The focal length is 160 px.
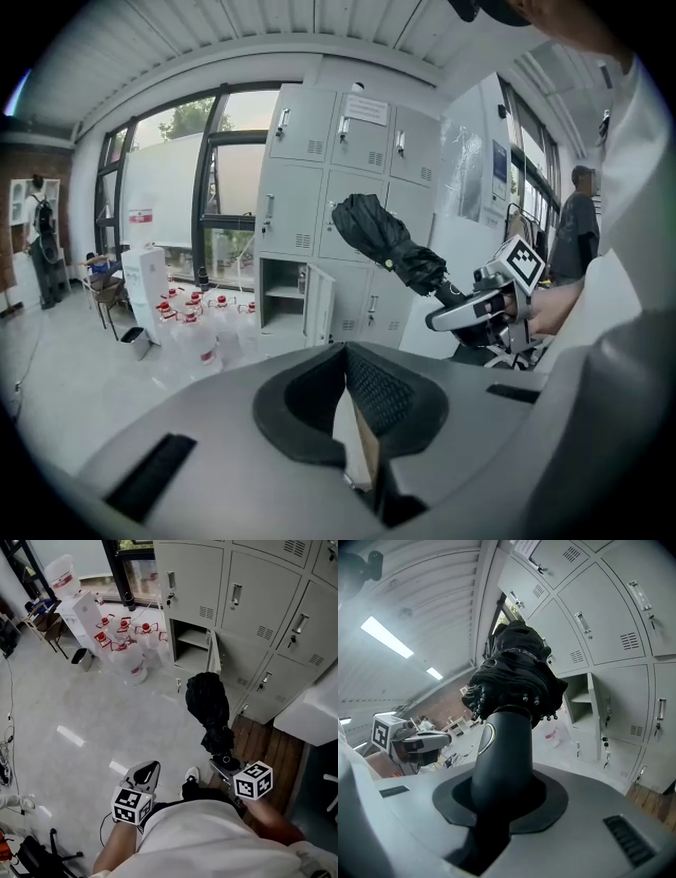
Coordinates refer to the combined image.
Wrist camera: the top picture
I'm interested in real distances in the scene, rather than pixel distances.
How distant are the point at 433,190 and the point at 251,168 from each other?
5.308ft

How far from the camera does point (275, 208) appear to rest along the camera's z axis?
698mm

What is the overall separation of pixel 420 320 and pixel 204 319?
1.47 metres

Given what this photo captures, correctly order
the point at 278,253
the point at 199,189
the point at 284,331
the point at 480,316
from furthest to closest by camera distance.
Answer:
the point at 199,189
the point at 284,331
the point at 278,253
the point at 480,316

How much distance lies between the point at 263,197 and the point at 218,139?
1311 mm

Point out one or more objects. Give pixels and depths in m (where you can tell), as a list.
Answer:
- person (577, 228)
- umbrella (385, 248): 0.240 m

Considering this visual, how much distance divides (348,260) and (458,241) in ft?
2.15

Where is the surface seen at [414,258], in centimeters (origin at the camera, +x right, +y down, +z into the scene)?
(10.7, -1.3, 21.7)

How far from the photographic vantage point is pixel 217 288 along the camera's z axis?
1.43 m

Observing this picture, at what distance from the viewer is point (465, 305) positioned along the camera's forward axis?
0.573ft

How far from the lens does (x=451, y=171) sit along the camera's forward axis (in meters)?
0.76

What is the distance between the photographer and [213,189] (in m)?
1.32

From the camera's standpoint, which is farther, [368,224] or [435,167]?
[435,167]

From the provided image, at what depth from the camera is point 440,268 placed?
20.9cm

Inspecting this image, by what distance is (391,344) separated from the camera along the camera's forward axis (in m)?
0.98

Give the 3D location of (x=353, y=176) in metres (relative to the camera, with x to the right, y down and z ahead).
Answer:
(0.063, -0.443, 0.699)

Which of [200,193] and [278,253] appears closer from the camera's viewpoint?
[278,253]

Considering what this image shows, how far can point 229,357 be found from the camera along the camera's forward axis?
1039 millimetres
